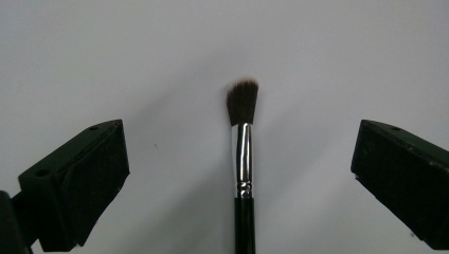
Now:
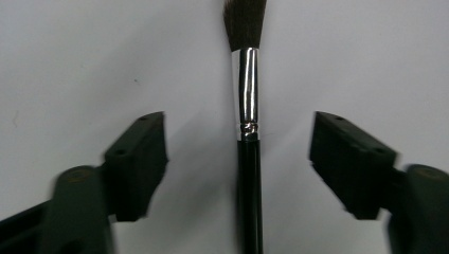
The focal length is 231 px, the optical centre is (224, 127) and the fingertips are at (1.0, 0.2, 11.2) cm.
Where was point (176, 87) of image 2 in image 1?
[185, 152]
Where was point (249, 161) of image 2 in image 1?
[243, 217]
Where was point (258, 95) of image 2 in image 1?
[252, 161]
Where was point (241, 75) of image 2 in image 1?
[239, 144]
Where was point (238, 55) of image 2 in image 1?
[237, 128]
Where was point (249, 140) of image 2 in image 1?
[245, 197]
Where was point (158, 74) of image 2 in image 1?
[172, 141]
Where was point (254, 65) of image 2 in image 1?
[249, 135]
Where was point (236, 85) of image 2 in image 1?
[234, 151]
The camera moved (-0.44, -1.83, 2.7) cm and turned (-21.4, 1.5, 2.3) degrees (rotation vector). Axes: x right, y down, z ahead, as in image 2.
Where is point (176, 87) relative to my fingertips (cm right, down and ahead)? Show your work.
In image 1: (185, 152)
Lens distortion: small
Corrected for the turn = (185, 152) rotated by (21.4, -1.5, -2.3) degrees = (177, 66)
Shift in y = 66 − 87 = -21 px
Pixels from centre = 66 − 127 = -61 px
Depth = (focal length × move down − pixels from centre × move ahead) ÷ shift = (231 × (-1.83) − (-61) × 2.7) ÷ (-21) = (-422.73 − (-164.7)) ÷ (-21) = -258.03 ÷ (-21) = 12.3 cm
Right of the camera = (x − centre x) × depth ÷ focal length = (176 − 224) × 12.3 ÷ 231 = -2.6 cm
Down from the camera = (y − centre y) × depth ÷ focal length = (87 − 127) × 12.3 ÷ 231 = -2.1 cm
From the fingertips = (right, down, depth) − fingertips = (-2.6, -2.1, 12.3) − (1.0, 0.2, 11.2) = (-3.6, -2.3, 1.1) cm
Between the fingers? no
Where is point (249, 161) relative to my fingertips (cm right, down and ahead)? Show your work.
In image 1: (243, 217)
Lens distortion: small
Corrected for the turn = (243, 217) rotated by (21.4, -1.5, -2.3) degrees = (237, 126)
Shift in y = 126 − 161 = -35 px
Pixels from centre = 126 − 127 = -1 px
Depth = (focal length × move down − pixels from centre × move ahead) ÷ shift = (231 × (-1.83) − (-1) × 2.7) ÷ (-35) = (-422.73 − (-2.7)) ÷ (-35) = -420.03 ÷ (-35) = 12.0 cm
Right of the camera = (x − centre x) × depth ÷ focal length = (249 − 224) × 12.0 ÷ 231 = 1.3 cm
Down from the camera = (y − centre y) × depth ÷ focal length = (161 − 127) × 12.0 ÷ 231 = 1.8 cm
From the fingertips = (right, down, depth) − fingertips = (1.3, 1.8, 12.0) − (1.0, 0.2, 11.2) = (0.3, 1.6, 0.8) cm
Between the fingers? maybe
